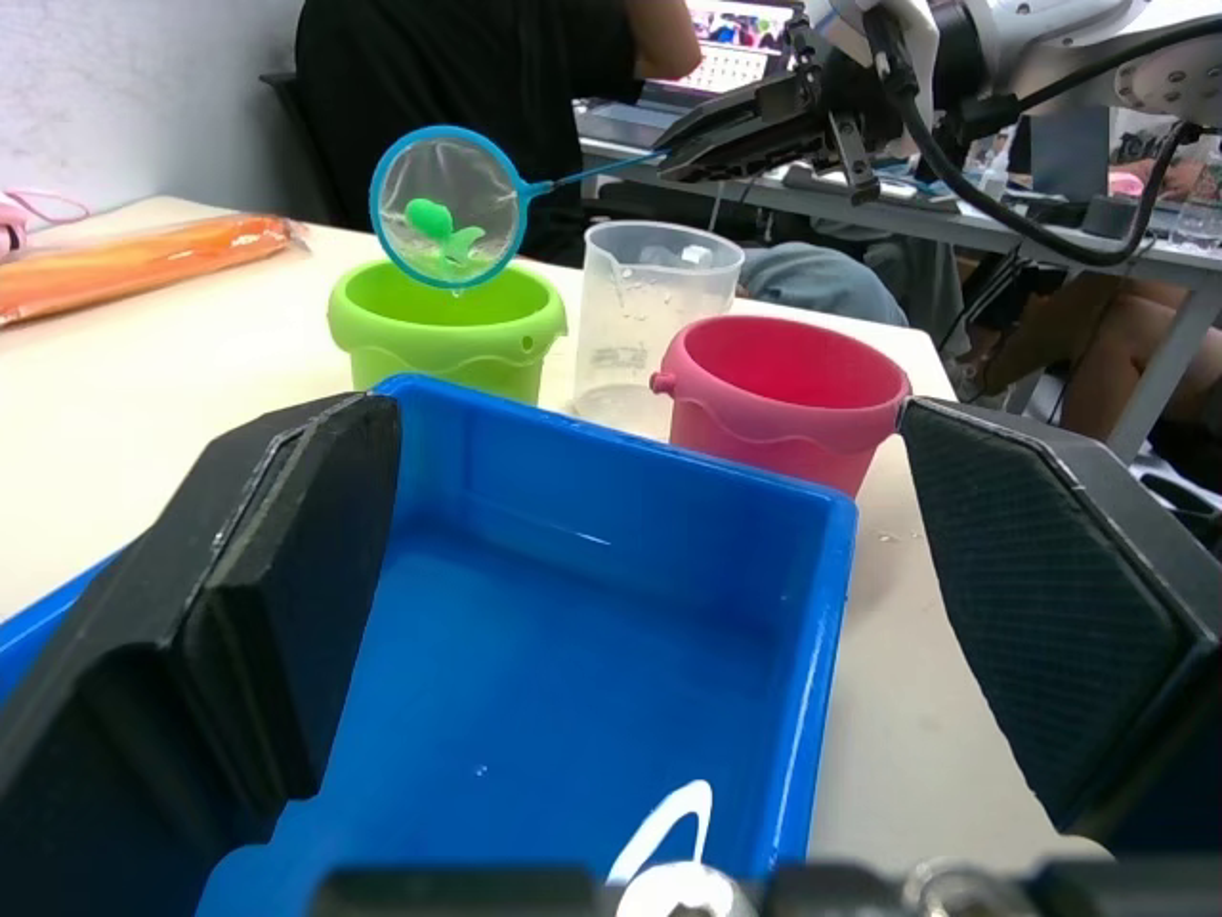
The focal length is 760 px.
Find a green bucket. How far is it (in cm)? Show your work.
Pixel: (485, 339)
Edge pixels: (330, 318), (556, 337)
Apparent span = √((556 - 330)² + (337 - 318)²) = 227 px
True span ≈ 10.9 cm
Distance = focal length · true span / apparent span = 760 · 10.9 / 227 = 36.5 cm
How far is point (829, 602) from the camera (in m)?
0.24
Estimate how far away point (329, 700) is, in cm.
7.3
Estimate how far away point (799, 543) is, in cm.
28.7
